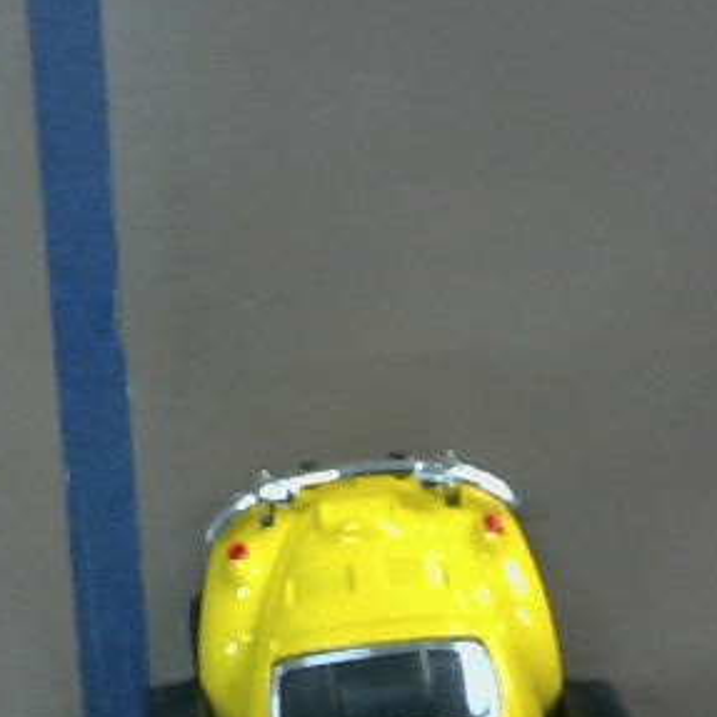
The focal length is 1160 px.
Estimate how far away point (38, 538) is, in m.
0.167
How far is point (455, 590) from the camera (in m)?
0.142
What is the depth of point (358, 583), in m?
0.142
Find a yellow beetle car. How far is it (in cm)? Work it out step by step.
Position in the image: (375, 635)
Edges: (209, 701), (559, 690)
Size in pixels = √((559 − 209)² + (701 − 690)²) = 350 px
Actual size ≈ 4.4 cm
Depth = focal length × actual size / size in pixels = 1160 × 4.4 / 350 = 14.6 cm
